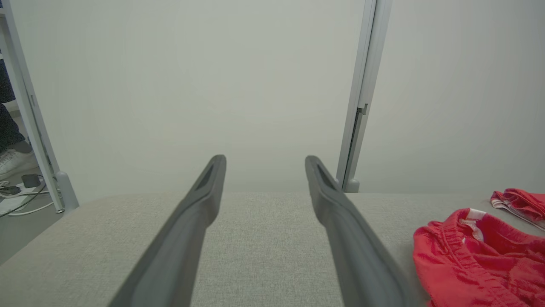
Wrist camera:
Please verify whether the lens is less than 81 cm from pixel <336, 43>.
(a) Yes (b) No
(a)
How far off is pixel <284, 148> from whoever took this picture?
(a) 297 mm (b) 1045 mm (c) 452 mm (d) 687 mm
(d)
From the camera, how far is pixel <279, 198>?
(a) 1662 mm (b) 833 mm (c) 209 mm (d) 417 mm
(d)
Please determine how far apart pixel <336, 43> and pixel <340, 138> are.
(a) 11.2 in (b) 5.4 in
(a)
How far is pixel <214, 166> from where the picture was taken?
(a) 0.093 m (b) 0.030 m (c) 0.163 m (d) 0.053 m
(a)
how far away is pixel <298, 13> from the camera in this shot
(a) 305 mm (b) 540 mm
(b)
